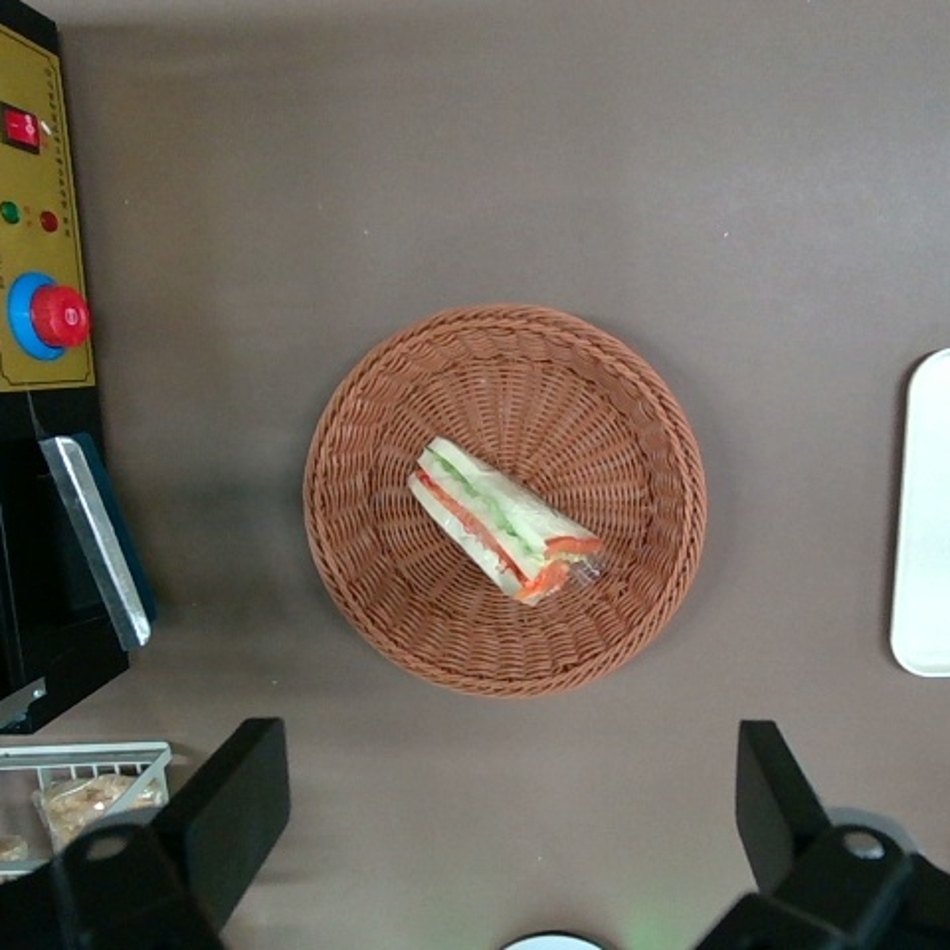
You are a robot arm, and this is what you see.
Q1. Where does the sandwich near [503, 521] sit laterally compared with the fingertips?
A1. The left-right offset of the sandwich near [503, 521] with respect to the end effector is 3.4 cm left.

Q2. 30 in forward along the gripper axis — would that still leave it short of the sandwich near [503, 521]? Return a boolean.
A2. false

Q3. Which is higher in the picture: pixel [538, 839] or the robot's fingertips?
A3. In the picture, the robot's fingertips appear higher than pixel [538, 839].

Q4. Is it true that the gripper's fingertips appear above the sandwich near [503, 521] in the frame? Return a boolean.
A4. False.

